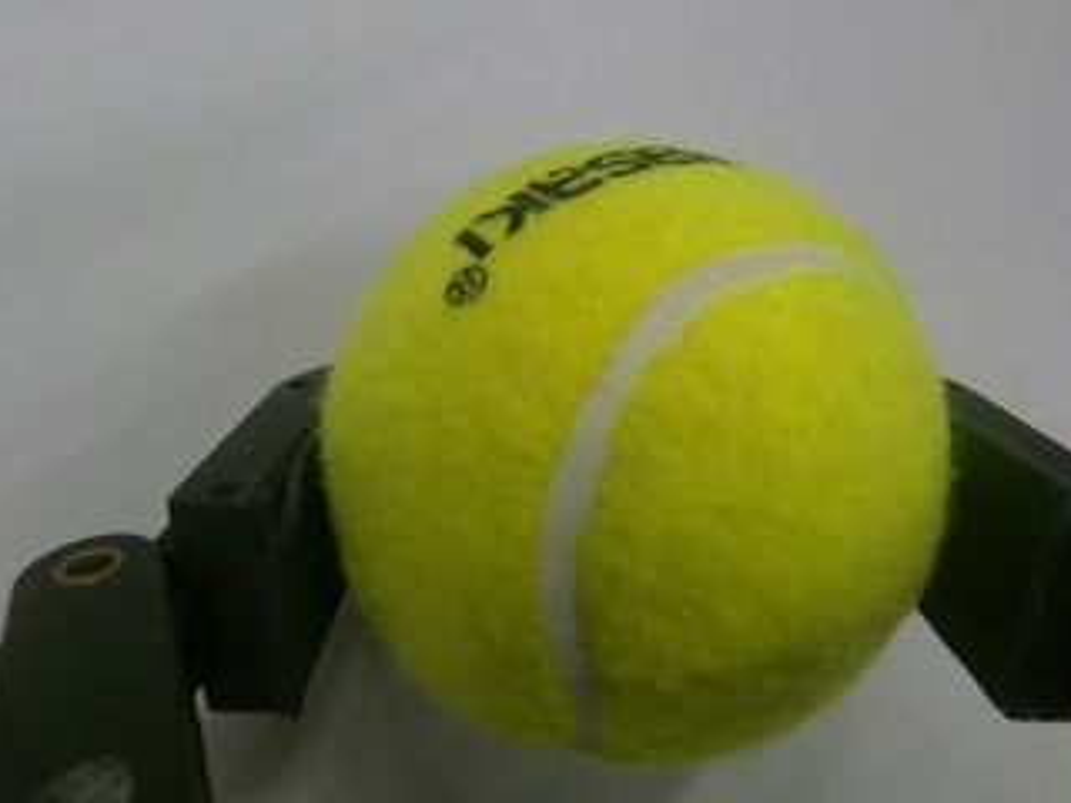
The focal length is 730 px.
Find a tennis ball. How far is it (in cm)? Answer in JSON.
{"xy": [637, 426], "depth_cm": 5.8}
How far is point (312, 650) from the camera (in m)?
0.08
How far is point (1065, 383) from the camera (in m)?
0.15
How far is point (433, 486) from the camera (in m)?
0.06
